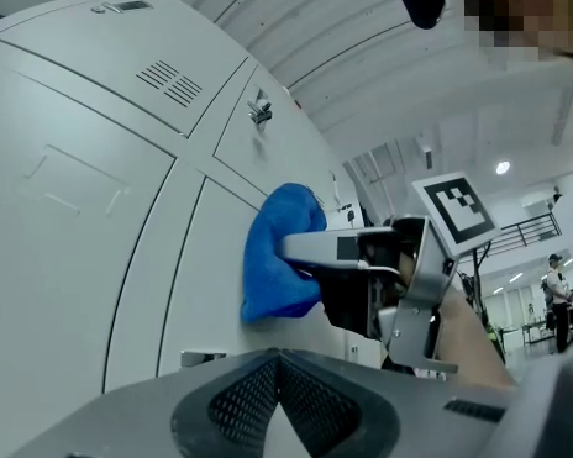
more remote of the point at [371, 290] and the point at [432, 157]:
the point at [432, 157]
depth at the point at [295, 399]:
0.075 metres
the point at [271, 331] depth beyond the point at [109, 293]:
0.088 metres
